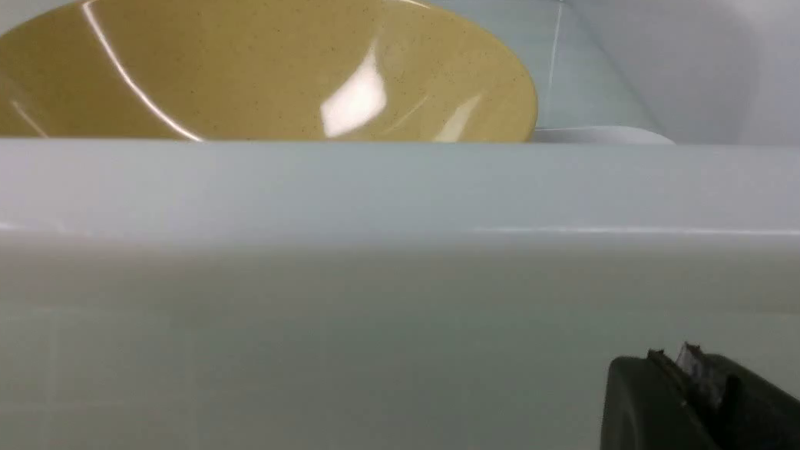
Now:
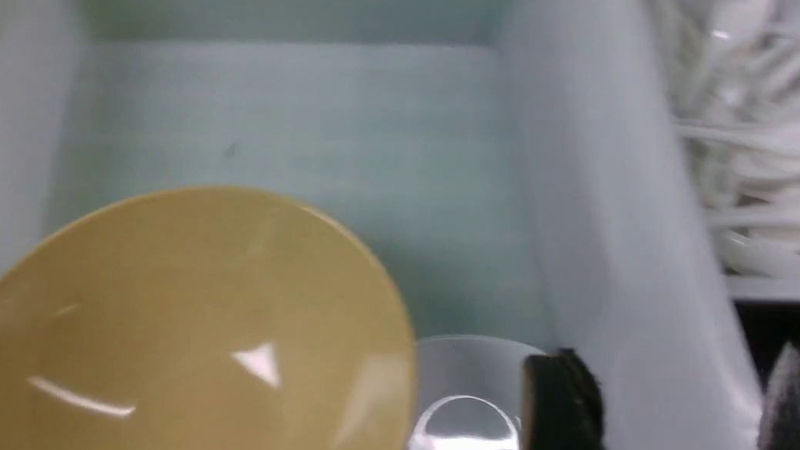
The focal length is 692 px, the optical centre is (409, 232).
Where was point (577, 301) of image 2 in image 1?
[723, 106]
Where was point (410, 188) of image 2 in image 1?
hidden
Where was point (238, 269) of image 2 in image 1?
[333, 32]
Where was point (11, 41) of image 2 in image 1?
out of view
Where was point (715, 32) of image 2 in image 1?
out of view
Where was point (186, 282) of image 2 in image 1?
[277, 44]
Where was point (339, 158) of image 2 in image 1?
hidden
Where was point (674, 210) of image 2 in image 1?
out of view
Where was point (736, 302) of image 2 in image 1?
out of view
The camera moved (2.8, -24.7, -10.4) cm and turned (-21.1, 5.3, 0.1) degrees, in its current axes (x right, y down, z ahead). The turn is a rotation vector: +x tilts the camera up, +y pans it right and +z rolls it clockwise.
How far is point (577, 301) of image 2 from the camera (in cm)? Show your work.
Match in image 1: (723, 106)
Lens distortion: small
Corrected for the turn = (723, 106) rotated by (21.1, -5.3, -0.1) degrees = (688, -180)
Parallax in y = -180 - 301 = -481 px
Pixels from centre = -180 - 232 = -412 px
Depth = (focal length * move down - pixels from centre * move ahead) / parallax = (692 * (-24.7) - (-412) * (-10.4)) / (-481) = (-17092.4 - 4284.8) / (-481) = -21377.2 / (-481) = 44.4 cm
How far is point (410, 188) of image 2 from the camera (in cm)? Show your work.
Match in image 1: hidden, so can't triangulate
Depth ≈ 52.6 cm
